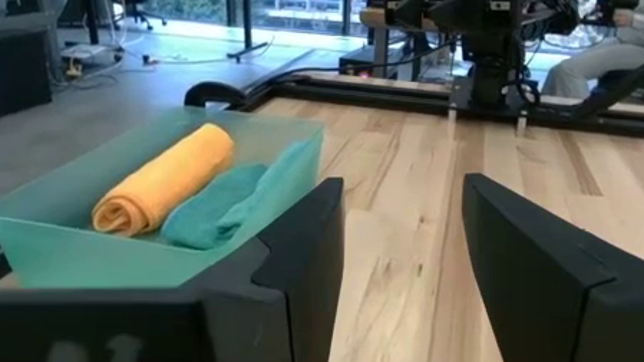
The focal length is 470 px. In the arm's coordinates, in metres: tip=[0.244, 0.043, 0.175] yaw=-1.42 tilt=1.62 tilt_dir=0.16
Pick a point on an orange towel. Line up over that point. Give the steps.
Orange towel: at (132, 210)
Where the gripper would land: below the picture
Gap right in the picture ≈ -0.179 m
Gap up in the picture ≈ 0.220 m
Picture right, in the arm's axes = (cos(yaw), sin(yaw)) = (cos(-1.42), sin(-1.42)) = (0.150, -0.989)
Picture up, in the arm's axes = (-sin(yaw), cos(yaw)) = (0.989, 0.150)
Move = gap right × picture right + gap up × picture up = -0.179 × (0.150, -0.989) + 0.220 × (0.989, 0.150) = (0.191, 0.210) m
Goal = tip + move = (0.244, 0.043) + (0.191, 0.210) = (0.435, 0.253) m
Distance to move = √(0.191² + 0.210²) = 0.284 m
Lined up before the move (within 0.02 m)? 0.284 ≥ 0.02, so no
